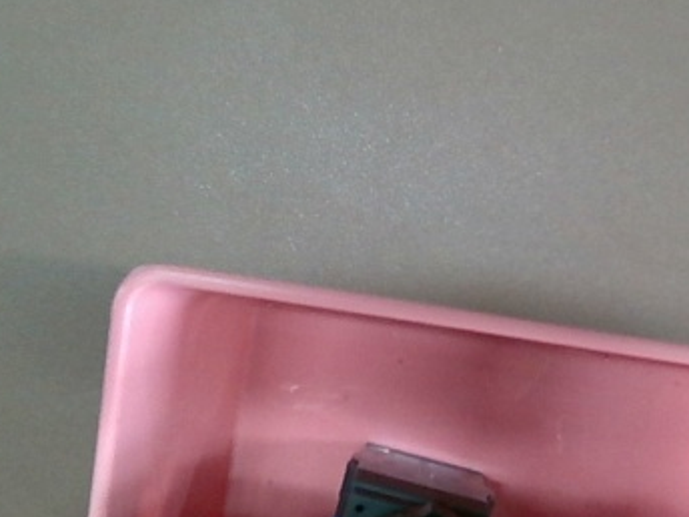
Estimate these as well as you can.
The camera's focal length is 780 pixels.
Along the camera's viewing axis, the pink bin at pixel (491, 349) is 20 cm out.
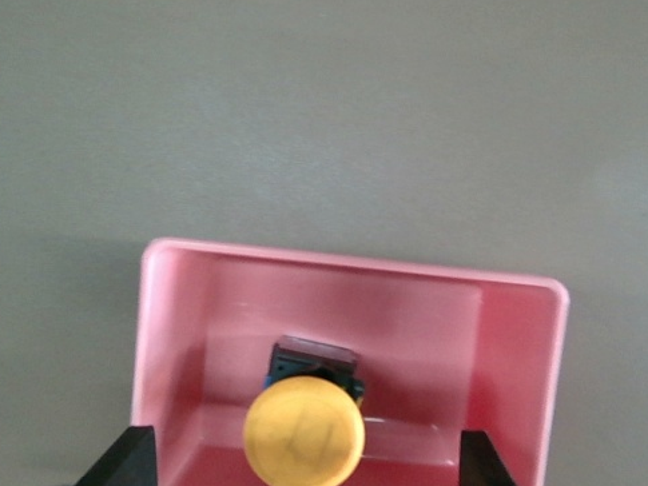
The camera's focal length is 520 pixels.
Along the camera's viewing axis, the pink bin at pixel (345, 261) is 18 cm out.
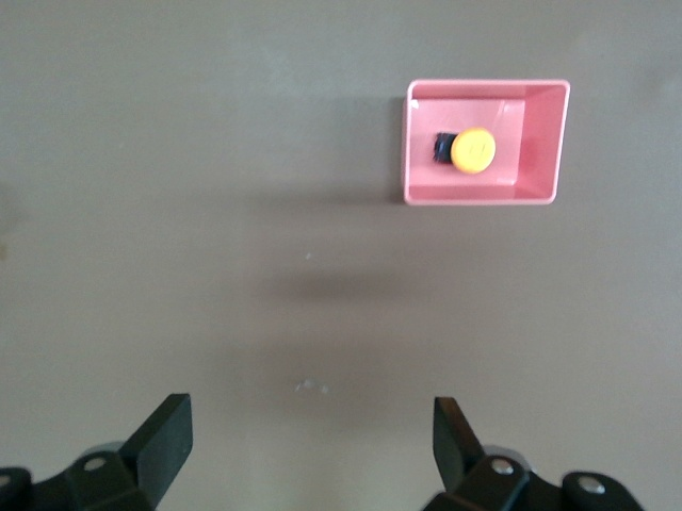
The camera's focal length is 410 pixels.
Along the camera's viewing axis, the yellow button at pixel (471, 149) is 36 cm out.
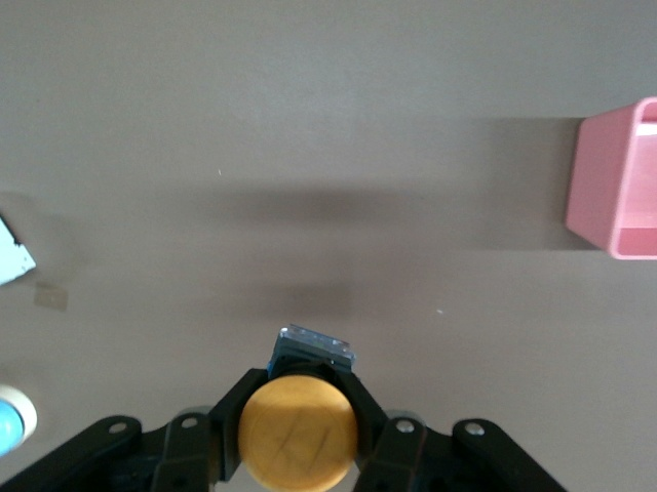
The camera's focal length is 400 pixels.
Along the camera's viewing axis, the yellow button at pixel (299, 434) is 12 cm out.
